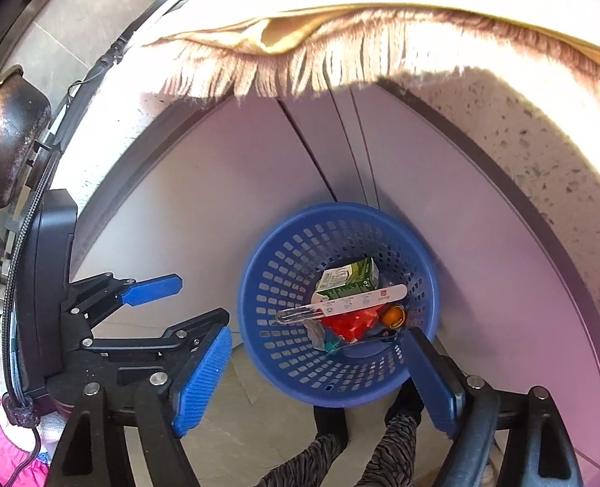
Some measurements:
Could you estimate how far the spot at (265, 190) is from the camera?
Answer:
31 centimetres
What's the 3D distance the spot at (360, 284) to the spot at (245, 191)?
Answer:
25 centimetres
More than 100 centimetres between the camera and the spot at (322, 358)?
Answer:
No
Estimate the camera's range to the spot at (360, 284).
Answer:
42 centimetres
